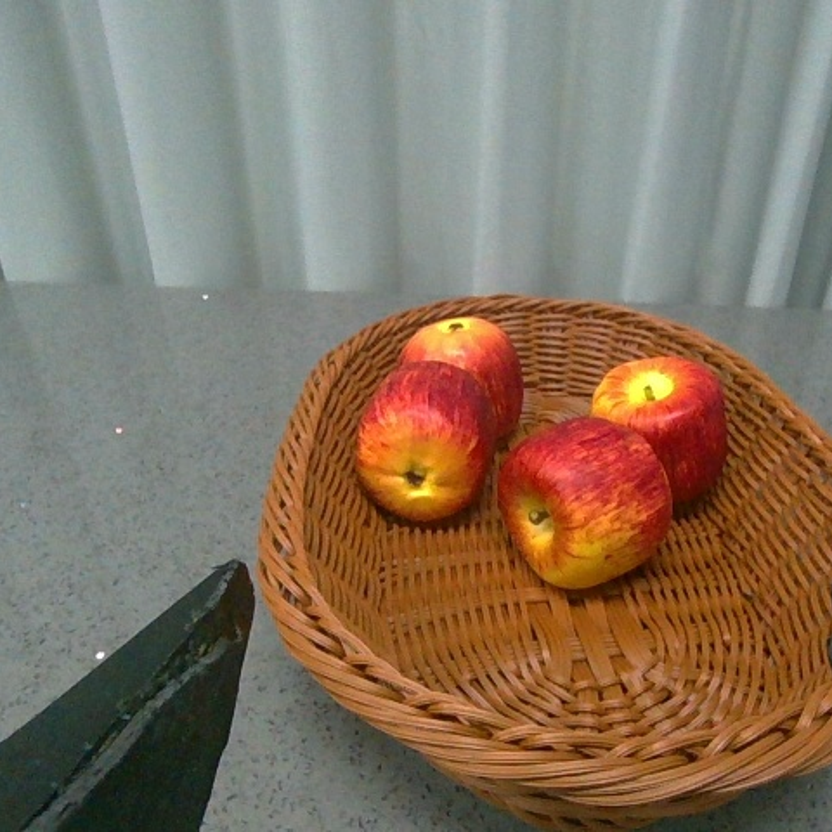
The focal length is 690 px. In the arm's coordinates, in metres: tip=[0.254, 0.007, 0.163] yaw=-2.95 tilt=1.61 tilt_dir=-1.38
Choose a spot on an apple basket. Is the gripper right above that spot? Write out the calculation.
Apple basket: at (626, 702)
Going straight down, the gripper lands: below the image
Offset right in the image ≈ 0.051 m
Offset up in the image ≈ 0.091 m
Image right, in the arm's axes = (cos(yaw), sin(yaw)) = (cos(-2.95), sin(-2.95)) = (-0.982, -0.190)
Image up, in the arm's axes = (-sin(yaw), cos(yaw)) = (0.190, -0.982)
Move = offset right · image right + offset up · image up = 0.051 · (-0.982, -0.190) + 0.091 · (0.190, -0.982) = (-0.033, -0.099) m
New position = tip + move = (0.254, 0.007) + (-0.033, -0.099) = (0.221, -0.092) m
Length of the move = √((-0.033)² + (-0.099)²) = 0.104 m
Lined up (within 0.02 m)? 0.104 ≥ 0.02, so no
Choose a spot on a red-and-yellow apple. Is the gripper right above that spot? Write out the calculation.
Red-and-yellow apple: at (429, 423)
Going straight down, the gripper lands: below the image
Offset right in the image ≈ -0.024 m
Offset up in the image ≈ 0.188 m
Image right, in the arm's axes = (cos(yaw), sin(yaw)) = (cos(-2.95), sin(-2.95)) = (-0.982, -0.190)
Image up, in the arm's axes = (-sin(yaw), cos(yaw)) = (0.190, -0.982)
Move = offset right · image right + offset up · image up = -0.024 · (-0.982, -0.190) + 0.188 · (0.190, -0.982) = (0.059, -0.180) m
New position = tip + move = (0.254, 0.007) + (0.059, -0.180) = (0.313, -0.173) m
Length of the move = √(0.059² + (-0.180)²) = 0.189 m
Lined up (within 0.02 m)? 0.189 ≥ 0.02, so no
